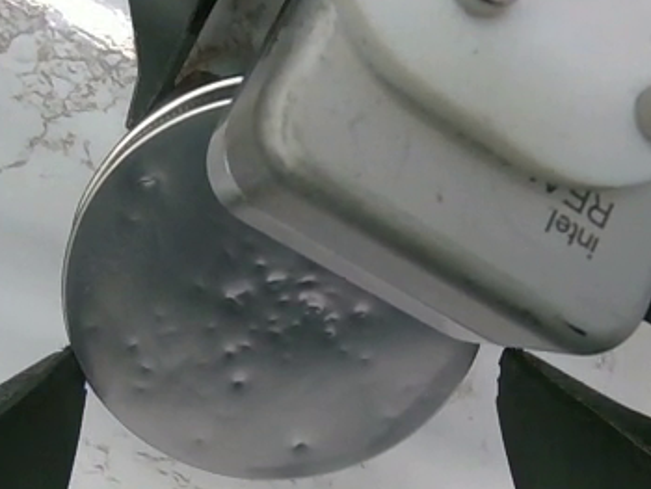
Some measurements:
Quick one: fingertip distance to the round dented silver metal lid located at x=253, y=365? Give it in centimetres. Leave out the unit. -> 0.9
